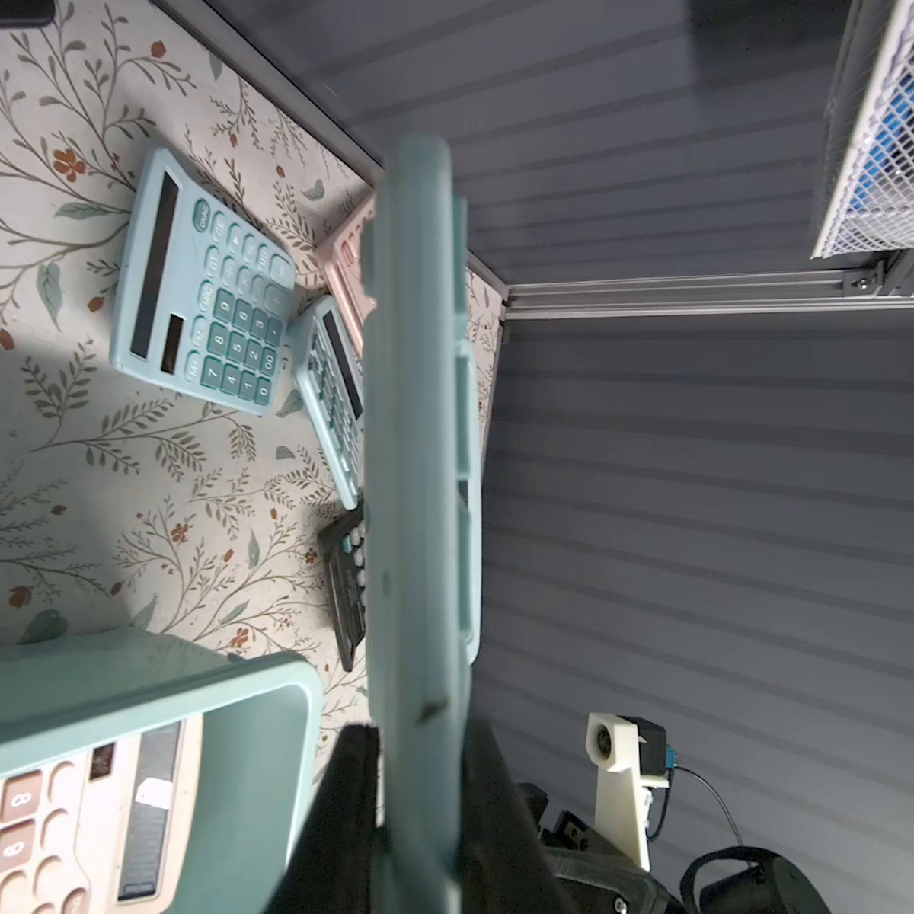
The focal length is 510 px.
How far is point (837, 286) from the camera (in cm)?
59.2
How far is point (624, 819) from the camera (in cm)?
34.5
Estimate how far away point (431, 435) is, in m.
0.065
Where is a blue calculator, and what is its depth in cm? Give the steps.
Position in the image: (202, 296)
Edge pixels: (183, 392), (227, 207)
Size in the image = √((227 − 183)² + (392 − 207)²) = 190 px
Actual size ≈ 11.4 cm
Distance = focal length × actual size / size in the image = 510 × 11.4 / 190 = 30.6 cm
